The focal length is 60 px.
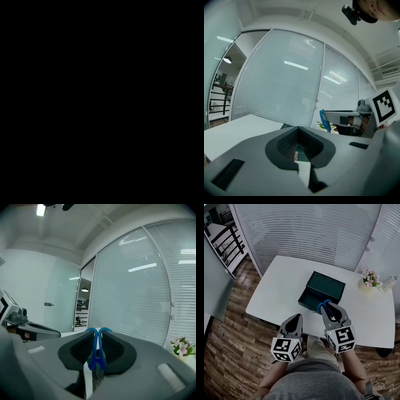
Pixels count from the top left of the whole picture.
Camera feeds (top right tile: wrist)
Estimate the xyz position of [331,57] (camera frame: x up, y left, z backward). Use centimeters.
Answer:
(83.9, -62.3, -96.9)

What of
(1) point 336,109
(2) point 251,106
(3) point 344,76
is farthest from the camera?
(3) point 344,76

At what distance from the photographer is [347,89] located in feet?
3.225

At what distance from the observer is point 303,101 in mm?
747

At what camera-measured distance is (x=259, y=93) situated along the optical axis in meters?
0.625

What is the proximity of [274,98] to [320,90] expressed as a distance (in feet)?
2.029

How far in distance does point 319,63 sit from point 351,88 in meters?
0.879

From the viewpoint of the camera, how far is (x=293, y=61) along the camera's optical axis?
0.753 m

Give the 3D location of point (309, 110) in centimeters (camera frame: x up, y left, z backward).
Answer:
(-17.1, -10.5, -75.5)

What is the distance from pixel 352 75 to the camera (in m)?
1.089

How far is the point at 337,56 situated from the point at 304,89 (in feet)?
3.843

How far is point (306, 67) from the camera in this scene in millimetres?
790

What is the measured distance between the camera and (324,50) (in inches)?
35.34

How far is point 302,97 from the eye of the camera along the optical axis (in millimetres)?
747

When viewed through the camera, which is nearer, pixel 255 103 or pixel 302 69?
pixel 255 103

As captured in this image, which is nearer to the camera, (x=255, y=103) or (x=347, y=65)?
(x=255, y=103)

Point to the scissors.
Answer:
[323, 120]

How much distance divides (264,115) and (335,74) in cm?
129.8
